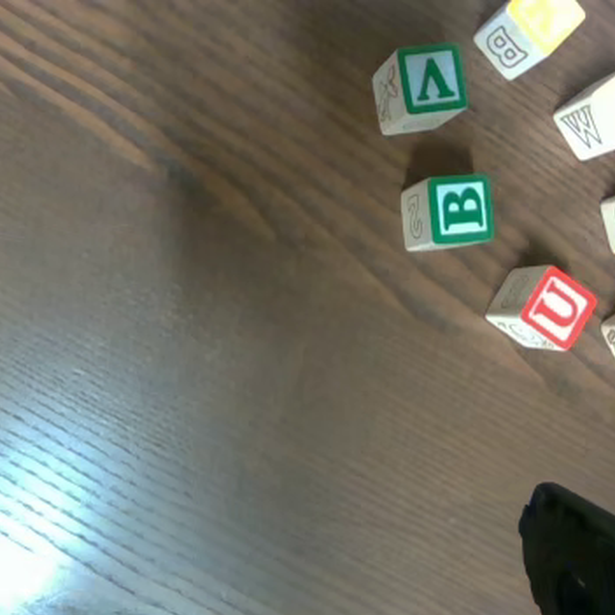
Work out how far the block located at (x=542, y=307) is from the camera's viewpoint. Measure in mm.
About 261 mm.
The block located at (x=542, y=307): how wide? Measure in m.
About 0.042 m across.
